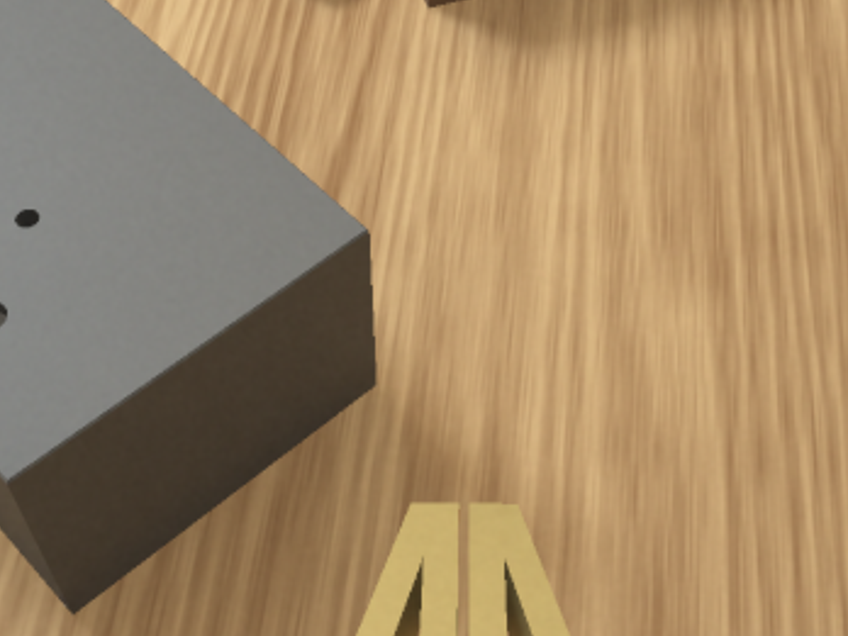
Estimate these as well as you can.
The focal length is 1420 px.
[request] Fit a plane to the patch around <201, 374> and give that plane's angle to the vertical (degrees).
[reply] 0
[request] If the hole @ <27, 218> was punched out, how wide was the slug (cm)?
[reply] 0.5
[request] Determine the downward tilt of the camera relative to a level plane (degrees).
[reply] 55
